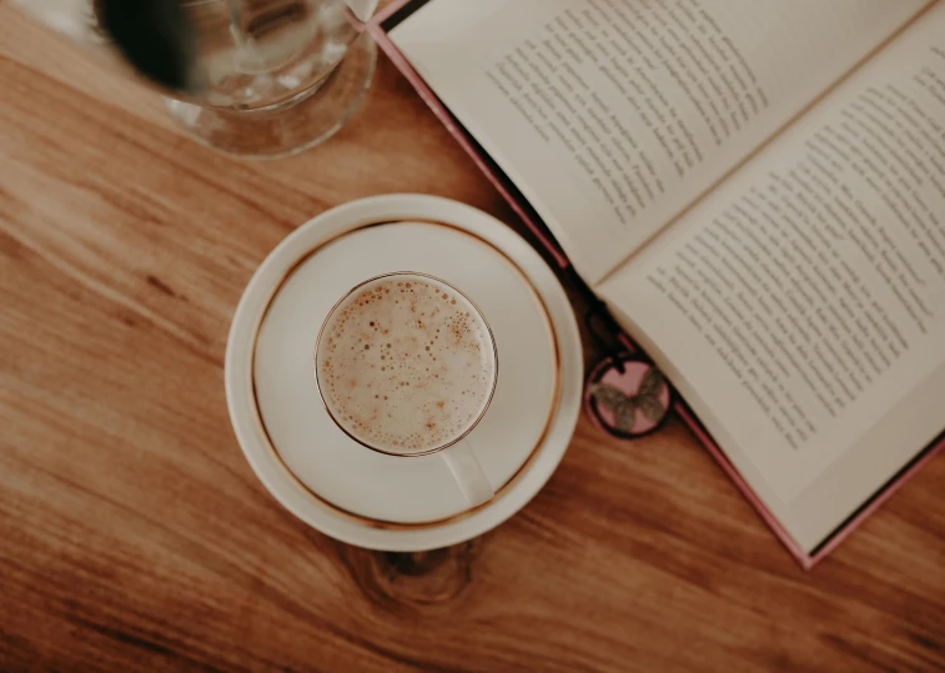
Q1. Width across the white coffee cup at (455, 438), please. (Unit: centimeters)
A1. Looks like 6.9 centimeters.

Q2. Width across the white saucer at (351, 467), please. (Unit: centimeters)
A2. Looks like 15.0 centimeters.

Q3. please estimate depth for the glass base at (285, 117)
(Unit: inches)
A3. The depth is 15.7 inches.

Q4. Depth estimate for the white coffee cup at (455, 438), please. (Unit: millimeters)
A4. It's about 359 millimeters away.

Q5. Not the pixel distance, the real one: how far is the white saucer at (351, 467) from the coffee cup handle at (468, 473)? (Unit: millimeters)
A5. They're about 59 millimeters apart.

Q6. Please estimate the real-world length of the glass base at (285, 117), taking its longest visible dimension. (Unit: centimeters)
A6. Roughly 7.9 centimeters at its longest.

